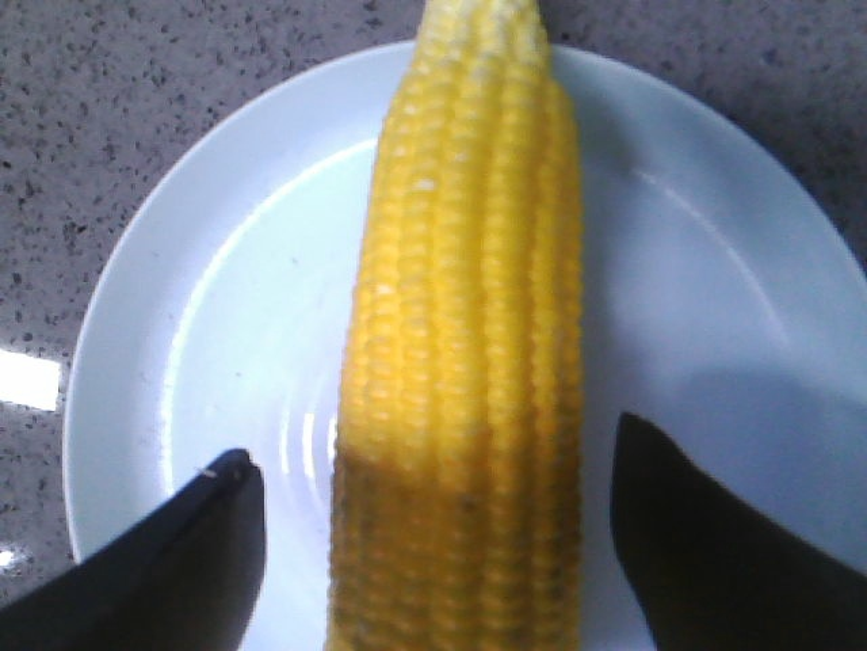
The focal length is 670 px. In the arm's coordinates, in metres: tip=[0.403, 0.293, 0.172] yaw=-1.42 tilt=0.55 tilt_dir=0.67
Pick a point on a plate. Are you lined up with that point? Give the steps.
Plate: at (726, 318)
Going straight down, the gripper lands at: (446, 493)
Offset right in the picture ~ 0.051 m
Offset up in the picture ~ 0.032 m
Picture right, in the arm's axes = (cos(yaw), sin(yaw)) = (cos(-1.42), sin(-1.42)) = (0.150, -0.989)
Picture up, in the arm's axes = (-sin(yaw), cos(yaw)) = (0.989, 0.150)
Move = offset right * picture right + offset up * picture up = 0.051 * (0.150, -0.989) + 0.032 * (0.989, 0.150) = (0.039, -0.046) m
Target = tip + move = (0.403, 0.293) + (0.039, -0.046) = (0.442, 0.247) m
Length of the move = sqrt(0.039**2 + (-0.046)**2) = 0.060 m
Lined up (within 0.02 m)? 0.060 >= 0.02, so no
